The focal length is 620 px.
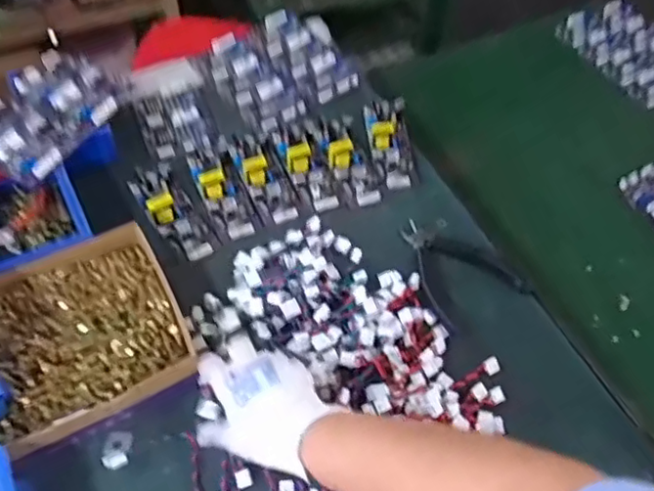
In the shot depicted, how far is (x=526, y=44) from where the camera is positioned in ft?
3.366

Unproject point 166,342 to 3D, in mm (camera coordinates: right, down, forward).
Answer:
(-155, 94, 607)

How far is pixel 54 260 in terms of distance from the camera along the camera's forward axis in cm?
63.8

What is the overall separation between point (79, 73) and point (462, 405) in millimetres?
593

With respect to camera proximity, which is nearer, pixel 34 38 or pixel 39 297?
pixel 39 297

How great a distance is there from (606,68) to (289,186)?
0.655 metres

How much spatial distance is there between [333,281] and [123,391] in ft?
0.786

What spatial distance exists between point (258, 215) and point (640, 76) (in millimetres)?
732

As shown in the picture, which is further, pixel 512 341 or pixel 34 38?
pixel 34 38

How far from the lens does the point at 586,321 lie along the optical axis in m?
0.770

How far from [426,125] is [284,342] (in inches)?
18.74

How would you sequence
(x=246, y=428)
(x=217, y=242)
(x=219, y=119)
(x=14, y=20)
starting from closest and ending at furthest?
(x=246, y=428) → (x=217, y=242) → (x=219, y=119) → (x=14, y=20)

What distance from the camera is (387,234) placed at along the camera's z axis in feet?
2.461

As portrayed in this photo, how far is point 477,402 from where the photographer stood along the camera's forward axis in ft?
2.023

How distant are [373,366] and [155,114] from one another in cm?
46.0

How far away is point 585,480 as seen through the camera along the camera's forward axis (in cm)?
32.8

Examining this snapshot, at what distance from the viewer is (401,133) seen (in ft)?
2.675

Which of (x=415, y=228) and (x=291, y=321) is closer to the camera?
(x=291, y=321)

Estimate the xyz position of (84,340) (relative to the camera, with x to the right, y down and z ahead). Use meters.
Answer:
(-0.228, 0.090, 0.591)

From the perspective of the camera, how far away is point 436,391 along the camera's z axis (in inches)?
24.37

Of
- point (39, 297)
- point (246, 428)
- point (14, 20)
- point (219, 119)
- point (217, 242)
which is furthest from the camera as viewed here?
point (14, 20)

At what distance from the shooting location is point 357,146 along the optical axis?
814 millimetres

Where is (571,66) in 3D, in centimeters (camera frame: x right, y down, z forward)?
(39.3, -28.8, 99.6)
